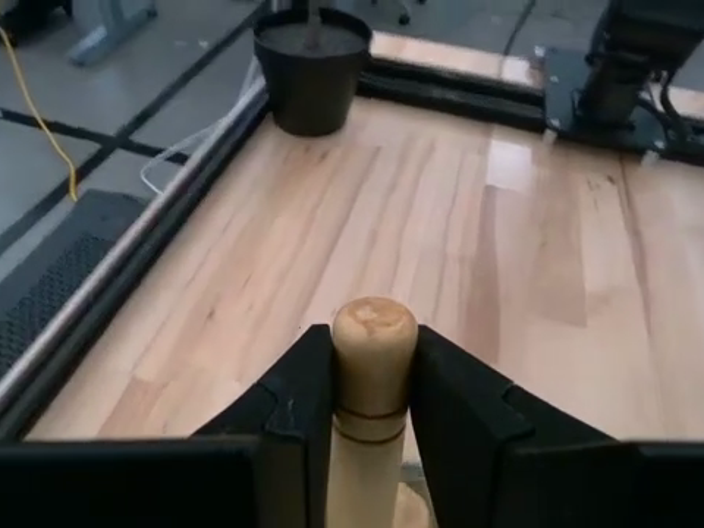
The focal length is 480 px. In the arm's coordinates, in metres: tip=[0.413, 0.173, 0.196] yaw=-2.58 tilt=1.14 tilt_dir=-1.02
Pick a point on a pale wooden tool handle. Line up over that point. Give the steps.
Pale wooden tool handle: at (374, 329)
Going straight down, the gripper lands at: (371, 351)
Gap right in the picture ≈ -0.002 m
Gap up in the picture ≈ -0.008 m, after correcting for the viewing angle (in raw pixels, the point is above the landing spot)
Picture right, in the arm's axes = (cos(yaw), sin(yaw)) = (cos(-2.58), sin(-2.58)) = (-0.846, -0.533)
Picture up, in the arm's axes = (-sin(yaw), cos(yaw)) = (0.533, -0.846)
Move = gap right × picture right + gap up × picture up = -0.002 × (-0.846, -0.533) + (-0.008) × (0.533, -0.846) = (-0.003, 0.008) m
Target = tip + move = (0.413, 0.173) + (-0.003, 0.008) = (0.410, 0.181) m
Length of the move = √((-0.003)² + 0.008²) = 0.009 m
Lined up before moving (within 0.02 m)? 0.009 < 0.02, so yes
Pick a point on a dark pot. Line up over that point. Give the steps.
Dark pot: at (313, 75)
Going straight down, the gripper lands at: (371, 351)
Gap right in the picture ≈ -0.022 m
Gap up in the picture ≈ 0.381 m
Picture right, in the arm's axes = (cos(yaw), sin(yaw)) = (cos(-2.58), sin(-2.58)) = (-0.846, -0.533)
Picture up, in the arm's axes = (-sin(yaw), cos(yaw)) = (0.533, -0.846)
Move = gap right × picture right + gap up × picture up = -0.022 × (-0.846, -0.533) + 0.381 × (0.533, -0.846) = (0.222, -0.311) m
Target = tip + move = (0.413, 0.173) + (0.222, -0.311) = (0.635, -0.138) m
Length of the move = √(0.222² + (-0.311)²) = 0.382 m
Lined up before moving (within 0.02 m)? 0.382 ≥ 0.02, so no
